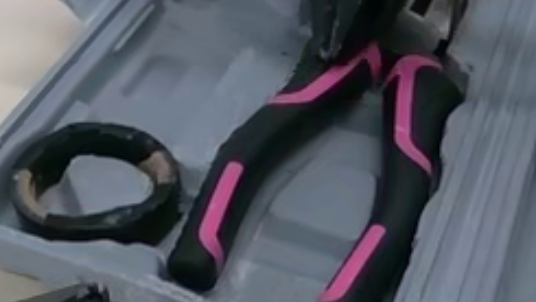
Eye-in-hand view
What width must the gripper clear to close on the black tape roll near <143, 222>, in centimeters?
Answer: Just about 4.2 cm.
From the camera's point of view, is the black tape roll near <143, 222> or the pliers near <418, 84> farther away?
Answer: It's the pliers.
